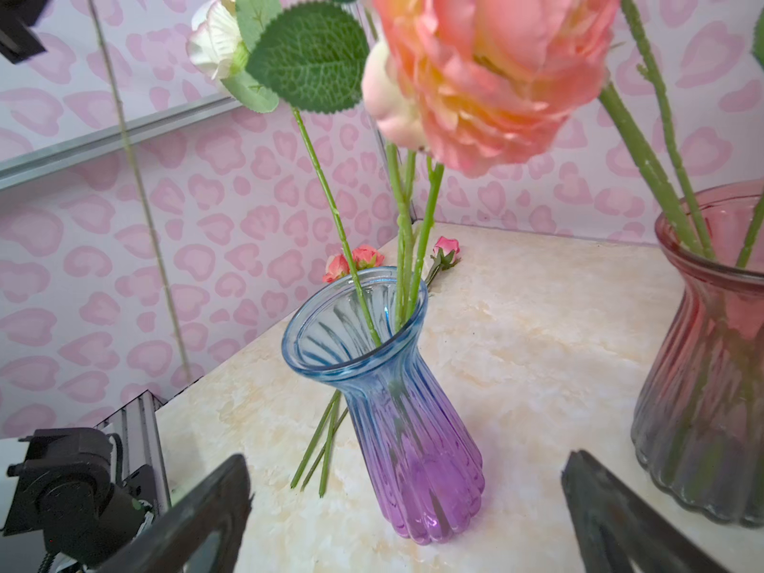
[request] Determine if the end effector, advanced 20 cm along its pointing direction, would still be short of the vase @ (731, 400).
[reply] No
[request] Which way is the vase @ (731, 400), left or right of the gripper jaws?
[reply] Right
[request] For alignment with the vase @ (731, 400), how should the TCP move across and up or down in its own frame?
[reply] Right 20.1 cm and down 5.9 cm
